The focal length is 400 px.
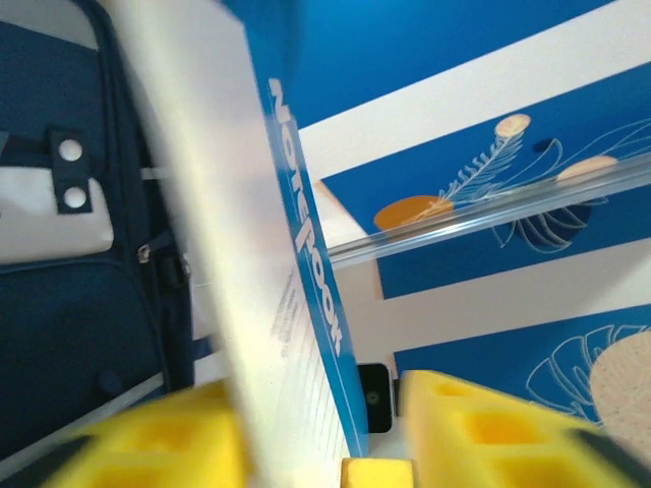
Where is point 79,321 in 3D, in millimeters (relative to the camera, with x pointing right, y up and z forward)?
(-168, -53, 270)

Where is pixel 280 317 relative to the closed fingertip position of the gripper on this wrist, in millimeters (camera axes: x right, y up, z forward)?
(-14, 15, 14)

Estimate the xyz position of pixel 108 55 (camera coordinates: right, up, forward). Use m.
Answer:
(-0.169, 0.146, 0.307)

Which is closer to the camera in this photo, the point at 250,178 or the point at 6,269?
the point at 250,178

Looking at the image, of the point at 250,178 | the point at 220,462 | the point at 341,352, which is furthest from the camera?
the point at 341,352

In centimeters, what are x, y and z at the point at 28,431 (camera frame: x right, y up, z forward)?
(-16.9, -10.7, 22.6)

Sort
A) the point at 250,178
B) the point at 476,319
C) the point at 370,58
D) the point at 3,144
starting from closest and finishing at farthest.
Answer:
the point at 250,178 → the point at 3,144 → the point at 370,58 → the point at 476,319

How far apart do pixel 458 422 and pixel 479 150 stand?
2.145 feet

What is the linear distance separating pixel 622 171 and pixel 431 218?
0.351 metres

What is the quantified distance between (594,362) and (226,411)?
0.782m

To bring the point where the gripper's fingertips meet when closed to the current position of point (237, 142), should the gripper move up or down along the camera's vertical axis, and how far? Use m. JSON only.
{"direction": "up", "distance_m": 0.060}

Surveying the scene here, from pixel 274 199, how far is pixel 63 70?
250 millimetres

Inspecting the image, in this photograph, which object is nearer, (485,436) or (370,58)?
(485,436)

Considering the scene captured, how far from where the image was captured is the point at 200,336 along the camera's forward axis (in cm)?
47.8

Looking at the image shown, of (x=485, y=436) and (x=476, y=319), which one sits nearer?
(x=485, y=436)

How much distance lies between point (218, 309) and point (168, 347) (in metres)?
0.305

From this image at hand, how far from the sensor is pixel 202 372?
1.525ft

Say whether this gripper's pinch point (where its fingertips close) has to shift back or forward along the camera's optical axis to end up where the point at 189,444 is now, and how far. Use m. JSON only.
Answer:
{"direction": "back", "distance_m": 0.030}

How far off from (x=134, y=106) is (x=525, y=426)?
36.1cm

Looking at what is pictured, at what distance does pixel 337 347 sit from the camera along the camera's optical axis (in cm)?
18.3

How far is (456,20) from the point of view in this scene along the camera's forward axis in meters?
0.437

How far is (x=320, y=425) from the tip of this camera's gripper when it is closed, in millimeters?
47

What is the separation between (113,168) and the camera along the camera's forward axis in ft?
1.011

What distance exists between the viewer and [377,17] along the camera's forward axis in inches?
16.71

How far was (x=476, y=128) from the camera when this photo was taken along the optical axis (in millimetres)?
602

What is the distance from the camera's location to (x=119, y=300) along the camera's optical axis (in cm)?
29.7

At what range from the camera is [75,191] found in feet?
0.924
